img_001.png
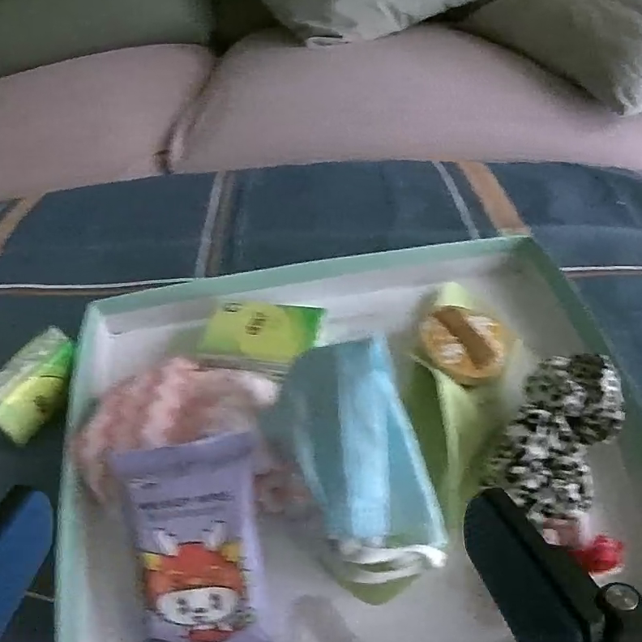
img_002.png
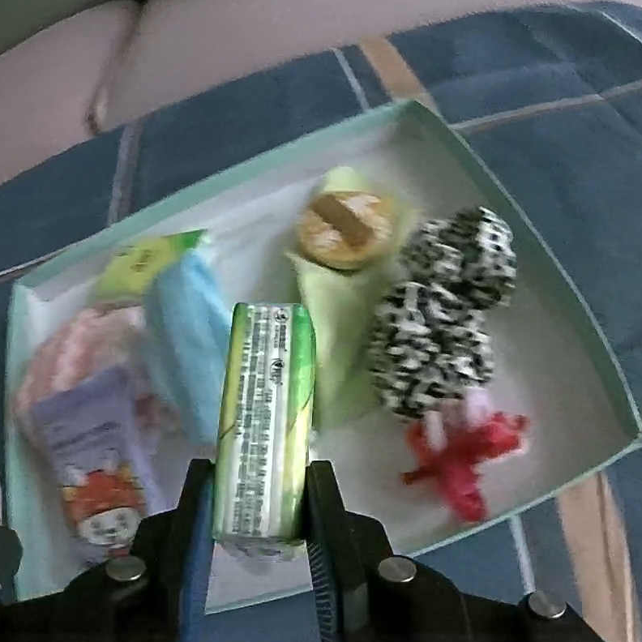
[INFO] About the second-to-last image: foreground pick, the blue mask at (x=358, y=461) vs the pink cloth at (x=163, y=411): the blue mask
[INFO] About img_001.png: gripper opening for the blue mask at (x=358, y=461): 0.048 m
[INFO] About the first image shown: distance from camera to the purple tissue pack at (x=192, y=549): 0.190 m
